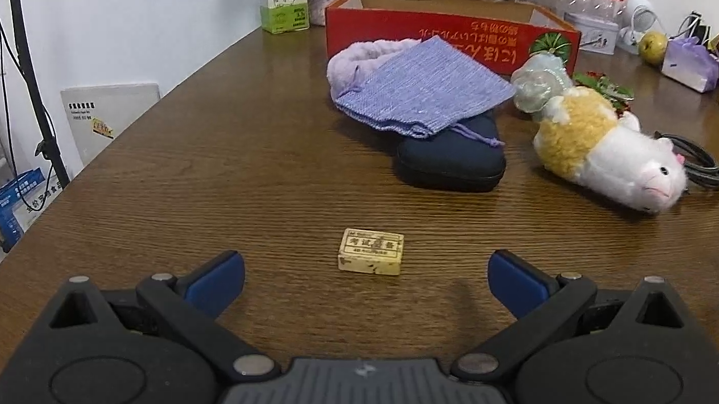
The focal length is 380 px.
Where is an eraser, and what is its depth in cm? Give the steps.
Position in the image: (371, 252)
Opposite edges: (339, 248), (402, 256)
Apparent size = sqrt((402 - 339)^2 + (256 - 248)^2) = 64 px
True size ≈ 3.1 cm
Distance from the camera = focal length * true size / apparent size = 380 * 3.1 / 64 = 18.4 cm
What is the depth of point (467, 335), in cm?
15.5
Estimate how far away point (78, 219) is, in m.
0.21
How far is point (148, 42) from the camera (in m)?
0.84
